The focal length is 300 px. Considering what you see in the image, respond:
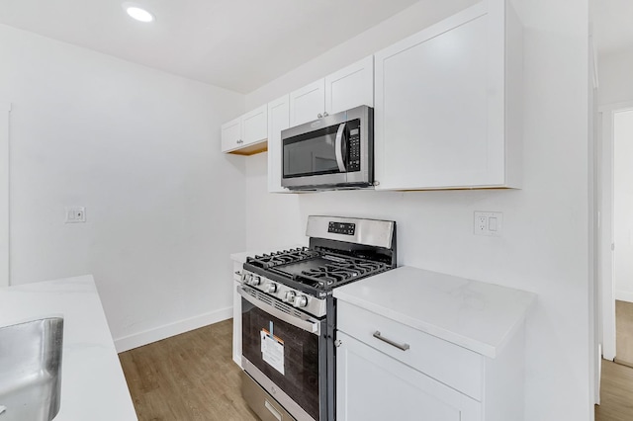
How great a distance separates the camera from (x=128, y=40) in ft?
7.43

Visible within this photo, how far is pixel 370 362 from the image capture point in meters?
1.23

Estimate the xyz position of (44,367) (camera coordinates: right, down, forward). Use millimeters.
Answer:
(-916, 527, 1001)

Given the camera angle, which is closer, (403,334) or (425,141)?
(403,334)

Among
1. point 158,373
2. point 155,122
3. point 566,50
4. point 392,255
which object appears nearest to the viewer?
point 566,50

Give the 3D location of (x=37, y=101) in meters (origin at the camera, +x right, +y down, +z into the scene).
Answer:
(-2.10, -0.82, 2.24)

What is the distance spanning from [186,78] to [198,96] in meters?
0.19

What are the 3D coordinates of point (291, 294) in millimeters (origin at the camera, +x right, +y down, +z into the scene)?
(-128, 429, 1510)

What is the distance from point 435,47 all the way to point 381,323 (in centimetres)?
123

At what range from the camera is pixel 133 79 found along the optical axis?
8.72 feet

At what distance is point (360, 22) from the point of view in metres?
2.03

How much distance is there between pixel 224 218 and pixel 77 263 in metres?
1.30

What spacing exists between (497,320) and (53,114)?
3165 millimetres

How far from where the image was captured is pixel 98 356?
833mm

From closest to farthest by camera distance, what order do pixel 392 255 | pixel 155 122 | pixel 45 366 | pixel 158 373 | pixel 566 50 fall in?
pixel 45 366 < pixel 566 50 < pixel 392 255 < pixel 158 373 < pixel 155 122

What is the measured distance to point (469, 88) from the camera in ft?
4.09

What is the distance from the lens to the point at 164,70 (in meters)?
2.81

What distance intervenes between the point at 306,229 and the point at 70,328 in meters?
1.73

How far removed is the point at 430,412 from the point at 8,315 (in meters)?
1.62

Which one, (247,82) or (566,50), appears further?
(247,82)

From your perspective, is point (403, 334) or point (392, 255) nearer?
point (403, 334)

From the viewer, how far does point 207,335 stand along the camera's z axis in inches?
115

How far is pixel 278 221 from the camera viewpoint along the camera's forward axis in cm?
296
